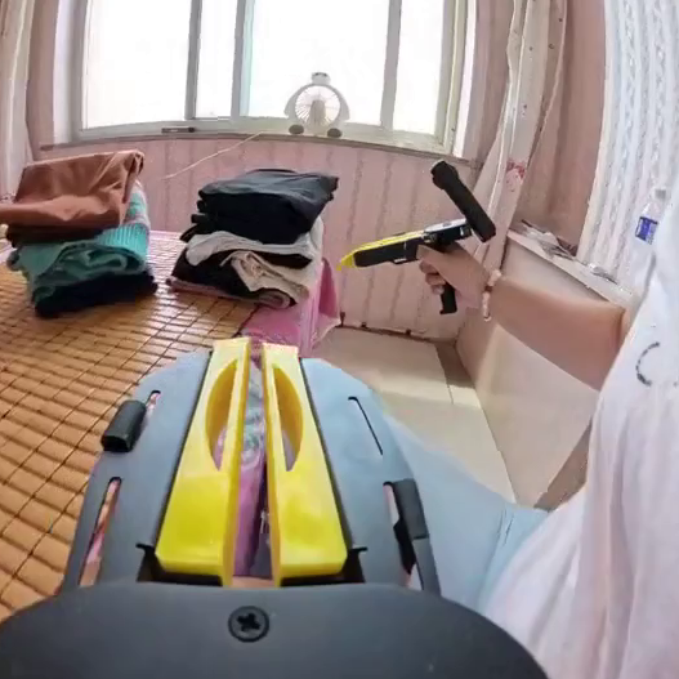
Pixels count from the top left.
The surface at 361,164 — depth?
Approximately 1.76m
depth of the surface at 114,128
Approximately 1.85m
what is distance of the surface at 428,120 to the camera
Approximately 1.81m
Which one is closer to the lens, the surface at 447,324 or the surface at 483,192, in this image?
The surface at 483,192
